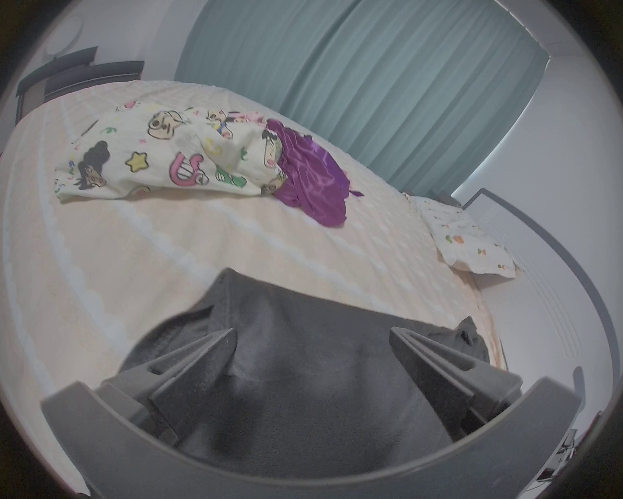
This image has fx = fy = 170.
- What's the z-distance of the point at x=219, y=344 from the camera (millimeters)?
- 71 millimeters
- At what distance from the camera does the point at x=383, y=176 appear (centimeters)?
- 131.2 centimeters
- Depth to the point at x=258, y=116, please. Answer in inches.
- 10.8 inches
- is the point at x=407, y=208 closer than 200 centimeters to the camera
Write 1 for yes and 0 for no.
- 1
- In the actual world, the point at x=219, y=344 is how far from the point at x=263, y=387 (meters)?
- 0.047 meters
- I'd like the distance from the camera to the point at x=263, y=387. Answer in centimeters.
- 8.8 centimeters
